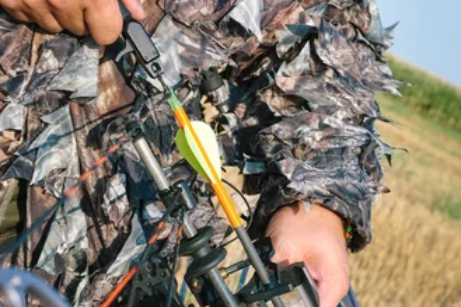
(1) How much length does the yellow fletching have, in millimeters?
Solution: 46
